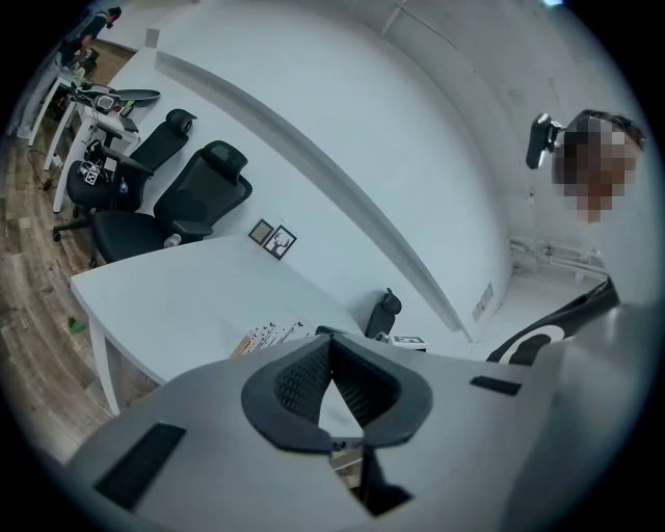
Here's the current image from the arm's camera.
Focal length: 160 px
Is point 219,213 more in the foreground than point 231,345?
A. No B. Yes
A.
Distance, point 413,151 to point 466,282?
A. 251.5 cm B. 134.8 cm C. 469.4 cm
B.
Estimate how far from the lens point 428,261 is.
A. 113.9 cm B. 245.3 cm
A.
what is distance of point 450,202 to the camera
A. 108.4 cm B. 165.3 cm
A.
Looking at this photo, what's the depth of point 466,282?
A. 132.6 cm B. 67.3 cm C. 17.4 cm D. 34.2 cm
A.
